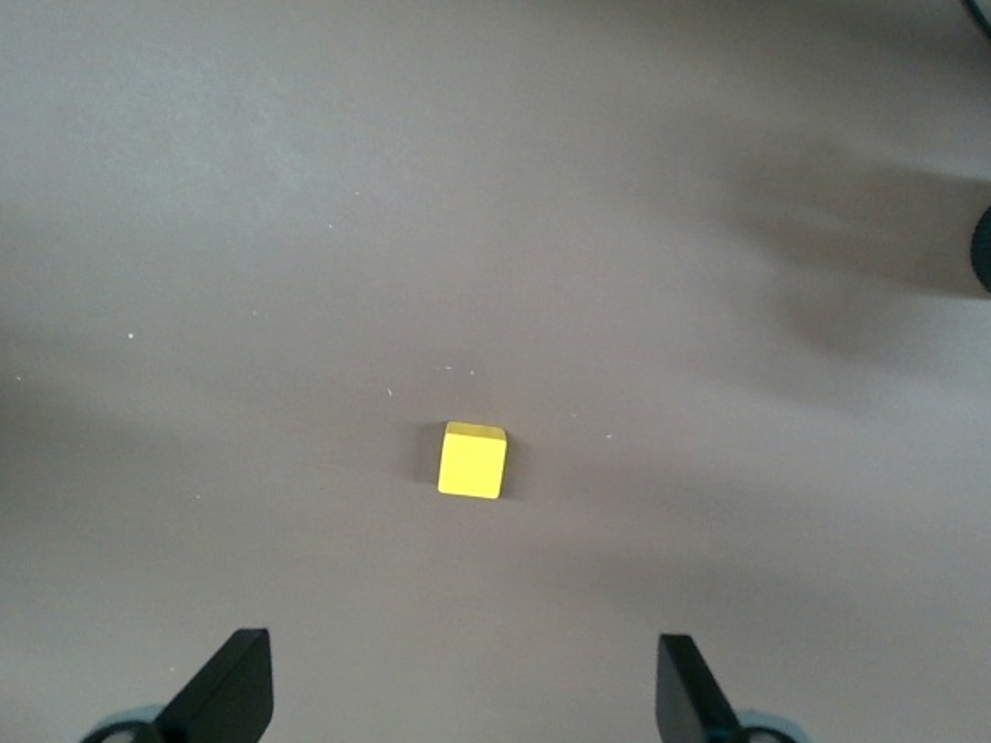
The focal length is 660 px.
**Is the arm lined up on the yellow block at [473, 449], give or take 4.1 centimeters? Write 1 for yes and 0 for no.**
1

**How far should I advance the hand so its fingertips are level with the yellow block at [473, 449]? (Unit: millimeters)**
367 millimeters

